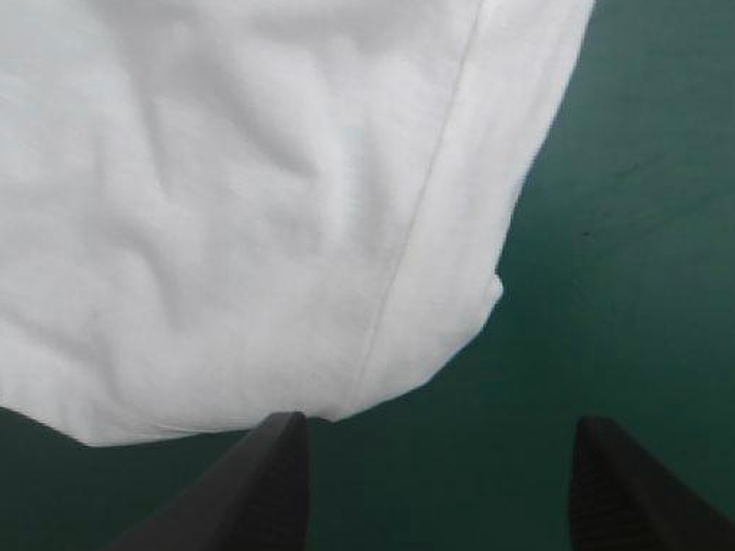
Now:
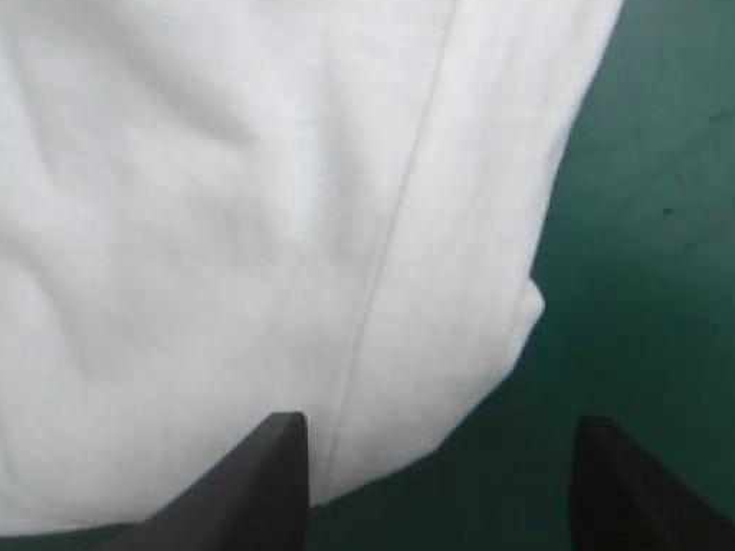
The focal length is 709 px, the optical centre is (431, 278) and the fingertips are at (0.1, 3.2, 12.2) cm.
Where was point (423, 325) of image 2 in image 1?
[426, 297]
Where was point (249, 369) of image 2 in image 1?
[301, 325]
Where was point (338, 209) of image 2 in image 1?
[369, 220]
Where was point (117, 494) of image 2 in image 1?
[199, 411]
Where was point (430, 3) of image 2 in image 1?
[438, 92]
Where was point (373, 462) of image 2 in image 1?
[386, 387]
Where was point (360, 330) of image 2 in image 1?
[383, 299]
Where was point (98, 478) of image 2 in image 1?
[184, 400]
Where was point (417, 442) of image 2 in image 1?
[417, 375]
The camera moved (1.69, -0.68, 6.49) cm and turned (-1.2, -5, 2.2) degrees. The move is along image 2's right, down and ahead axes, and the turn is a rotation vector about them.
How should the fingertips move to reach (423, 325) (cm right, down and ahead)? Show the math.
Same point in image 1: (426, 297)
Lens distortion: small
Without the rotation = (426, 297) rotated by (1.2, 5, -2.2) degrees = (488, 281)
Shift in x = 488 - 423 = 65 px
Pixels from centre = 488 - 431 = 57 px
Depth = (focal length * move right - pixels from centre * move ahead) / shift = (709 * 1.69 - 57 * 6.49) / 65 = (1198.21 - 369.93) / 65 = 828.28 / 65 = 12.7 cm
Right of the camera = (x - centre x) * depth / focal length = (423 - 431) * 12.7 / 709 = -0.1 cm
Down from the camera = (y - centre y) * depth / focal length = (325 - 278) * 12.7 / 709 = 0.8 cm
From the fingertips = (right, down, depth) - fingertips = (-0.1, 0.8, 12.7) - (0.1, 3.2, 12.2) = (-0.2, -2.4, 0.5) cm
Between the fingers? no
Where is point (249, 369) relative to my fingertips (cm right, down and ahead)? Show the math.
Same point in image 1: (301, 325)
Lens distortion: small
Without the rotation = (301, 325) rotated by (1.2, 5, -2.2) degrees = (366, 313)
Shift in x = 366 - 249 = 117 px
Pixels from centre = 366 - 431 = -65 px
Depth = (focal length * move right - pixels from centre * move ahead) / shift = (709 * 1.69 - (-65) * 6.49) / 117 = (1198.21 - (-421.85)) / 117 = 1620.06 / 117 = 13.8 cm
Right of the camera = (x - centre x) * depth / focal length = (249 - 431) * 13.8 / 709 = -3.5 cm
Down from the camera = (y - centre y) * depth / focal length = (369 - 278) * 13.8 / 709 = 1.8 cm
From the fingertips = (right, down, depth) - fingertips = (-3.5, 1.8, 13.8) - (0.1, 3.2, 12.2) = (-3.6, -1.4, 1.6) cm
Between the fingers? no
